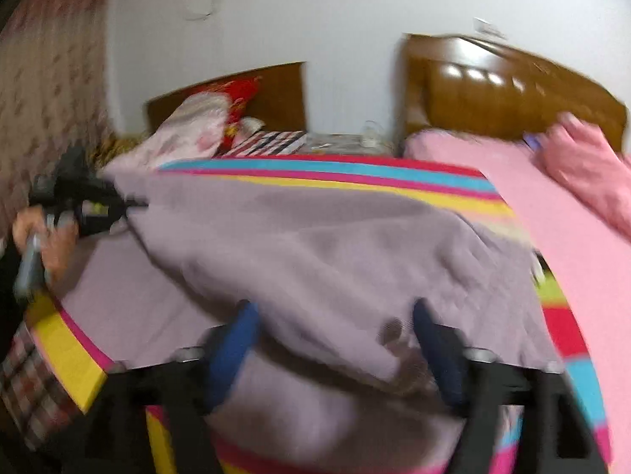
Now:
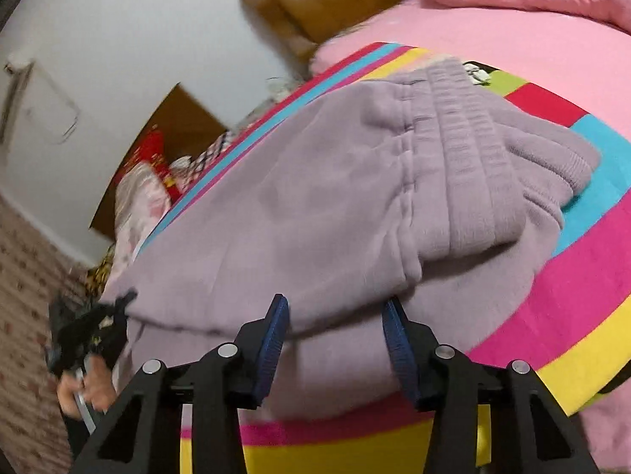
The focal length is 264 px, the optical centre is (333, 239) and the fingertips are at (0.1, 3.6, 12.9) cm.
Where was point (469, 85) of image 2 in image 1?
[526, 280]
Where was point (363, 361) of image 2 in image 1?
[316, 425]
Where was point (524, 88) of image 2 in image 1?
[561, 310]
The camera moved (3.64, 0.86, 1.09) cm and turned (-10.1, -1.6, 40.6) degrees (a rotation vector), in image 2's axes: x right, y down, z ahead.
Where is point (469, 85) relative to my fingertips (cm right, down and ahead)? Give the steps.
In image 1: (526, 280)
Lens distortion: too large to triangulate
Depth ≈ 15.9 cm
Right of the camera ≈ 10.5 cm
Down from the camera ≈ -11.9 cm
Offset = (right, down, depth) − fingertips = (10.5, -11.9, 15.9) − (0.1, 3.6, 12.9) = (10.4, -15.5, 3.0) cm
Between the fingers? no
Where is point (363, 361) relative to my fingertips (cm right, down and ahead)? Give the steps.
In image 1: (316, 425)
Lens distortion: too large to triangulate
Depth ≈ 11.4 cm
Right of the camera ≈ 1.4 cm
Down from the camera ≈ 5.8 cm
Offset = (right, down, depth) − fingertips = (1.4, 5.8, 11.4) − (0.1, 3.6, 12.9) = (1.3, 2.2, -1.5) cm
Between the fingers? maybe
